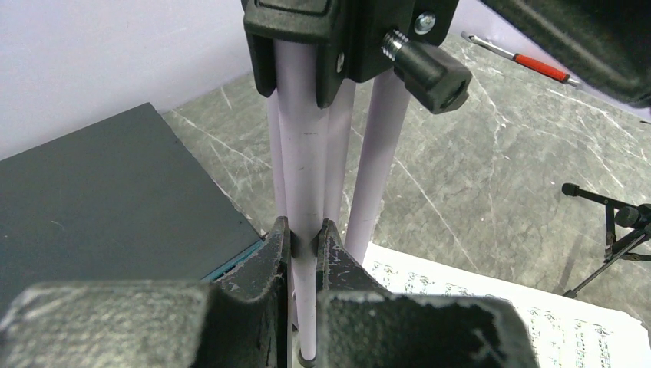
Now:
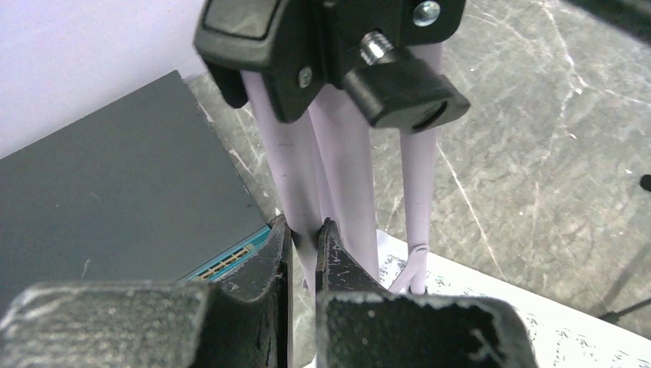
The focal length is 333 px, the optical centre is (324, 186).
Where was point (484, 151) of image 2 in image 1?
[443, 171]
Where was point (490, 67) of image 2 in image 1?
hidden
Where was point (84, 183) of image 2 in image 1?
[42, 211]
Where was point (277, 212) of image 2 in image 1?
[263, 230]
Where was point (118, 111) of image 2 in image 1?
[84, 139]
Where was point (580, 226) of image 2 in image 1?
[529, 226]
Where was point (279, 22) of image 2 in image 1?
moved
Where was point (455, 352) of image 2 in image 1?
on the gripper
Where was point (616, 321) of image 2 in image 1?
[575, 296]
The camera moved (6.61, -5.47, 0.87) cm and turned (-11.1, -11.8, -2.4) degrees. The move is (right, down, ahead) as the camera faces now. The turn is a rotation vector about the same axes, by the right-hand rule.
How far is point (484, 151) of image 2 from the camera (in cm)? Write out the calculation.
Match in image 1: (443, 171)
Lens distortion: small
Without the rotation = (443, 171) rotated by (11.1, 11.8, 2.4) degrees = (535, 107)
Parallax in x = 535 − 484 = 51 px
Pixels from centre = 535 − 324 = 211 px
Depth = (focal length × move right − pixels from centre × move ahead) ÷ parallax = (333 × 6.61 − 211 × 0.87) ÷ 51 = (2201.13 − 183.57) ÷ 51 = 2017.56 ÷ 51 = 39.6 cm
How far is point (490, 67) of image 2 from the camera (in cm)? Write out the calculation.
Match in image 1: hidden, so can't triangulate
Depth ≈ 46.3 cm
